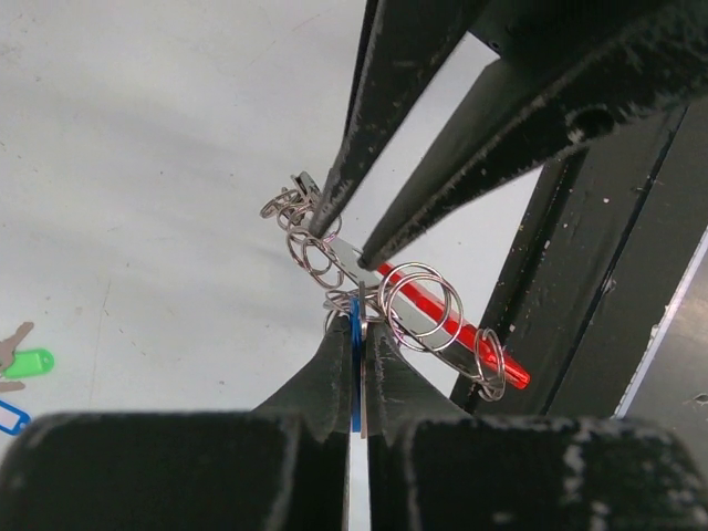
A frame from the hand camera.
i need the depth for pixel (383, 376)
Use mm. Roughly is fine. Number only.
95
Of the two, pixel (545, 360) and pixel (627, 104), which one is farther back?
pixel (545, 360)
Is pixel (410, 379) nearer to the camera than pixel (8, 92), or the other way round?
pixel (410, 379)
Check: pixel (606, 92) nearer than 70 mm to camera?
nope
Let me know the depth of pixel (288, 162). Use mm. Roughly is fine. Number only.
385
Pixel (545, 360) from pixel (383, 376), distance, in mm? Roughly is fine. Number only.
358
